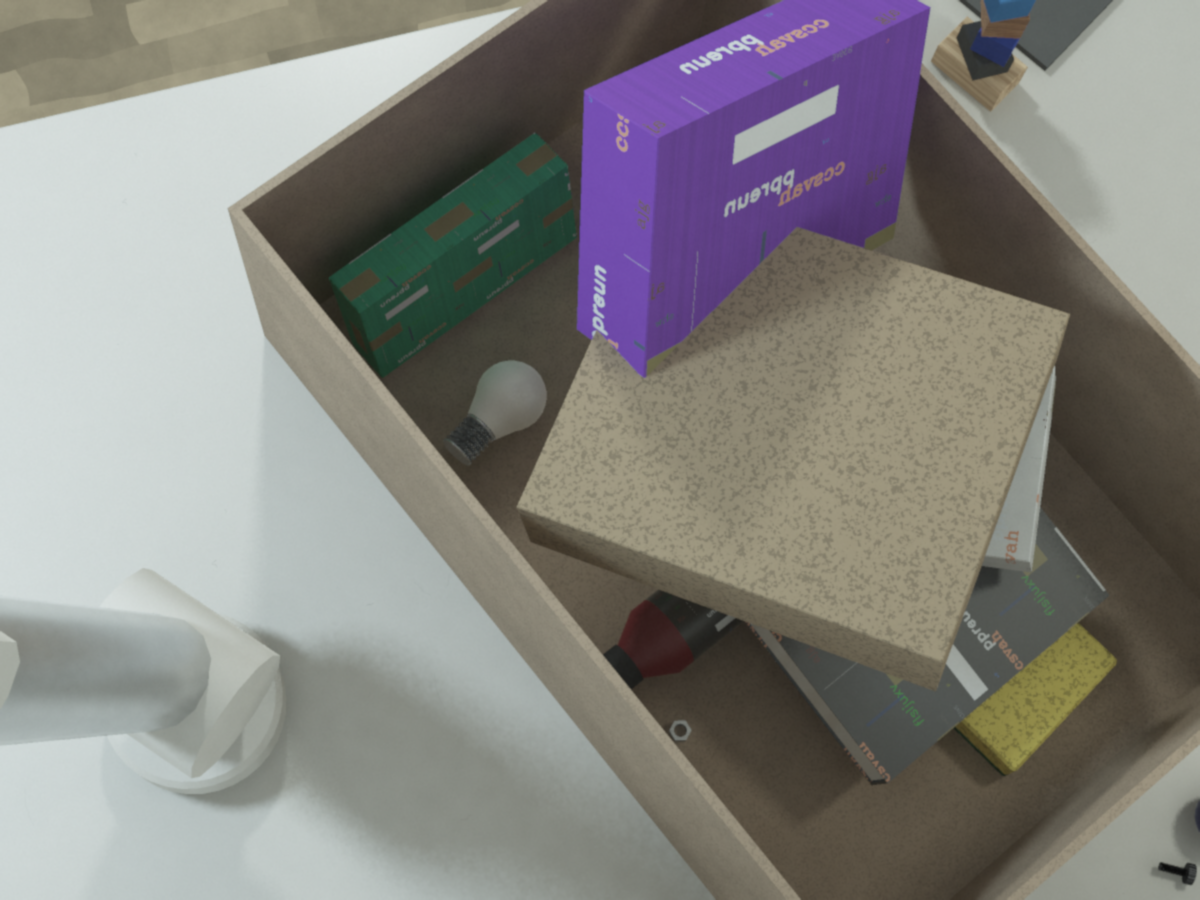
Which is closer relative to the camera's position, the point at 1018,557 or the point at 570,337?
the point at 1018,557

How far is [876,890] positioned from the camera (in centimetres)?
130.1

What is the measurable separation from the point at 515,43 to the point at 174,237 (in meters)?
0.311

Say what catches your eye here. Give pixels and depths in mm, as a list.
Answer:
- box (740, 160): 1116 mm

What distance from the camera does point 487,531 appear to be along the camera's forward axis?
113.6 centimetres

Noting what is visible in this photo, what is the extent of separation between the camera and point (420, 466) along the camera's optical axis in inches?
46.74

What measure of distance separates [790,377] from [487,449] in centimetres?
29.0

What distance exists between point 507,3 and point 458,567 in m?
1.268

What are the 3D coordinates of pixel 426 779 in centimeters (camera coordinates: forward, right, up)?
(130.7, -11.5, -21.8)

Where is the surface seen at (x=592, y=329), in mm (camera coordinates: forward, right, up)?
(1184, -4, 72)

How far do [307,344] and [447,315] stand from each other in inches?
5.75

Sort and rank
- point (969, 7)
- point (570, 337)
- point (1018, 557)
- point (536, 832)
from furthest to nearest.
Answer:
point (969, 7) → point (570, 337) → point (536, 832) → point (1018, 557)

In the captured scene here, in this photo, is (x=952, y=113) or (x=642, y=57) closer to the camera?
(x=952, y=113)

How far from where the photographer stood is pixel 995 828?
1317 millimetres

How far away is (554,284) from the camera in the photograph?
141.2 cm

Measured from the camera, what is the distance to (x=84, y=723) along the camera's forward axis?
0.960m

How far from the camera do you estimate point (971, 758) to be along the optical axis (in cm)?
133.0

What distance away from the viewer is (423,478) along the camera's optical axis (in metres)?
1.206
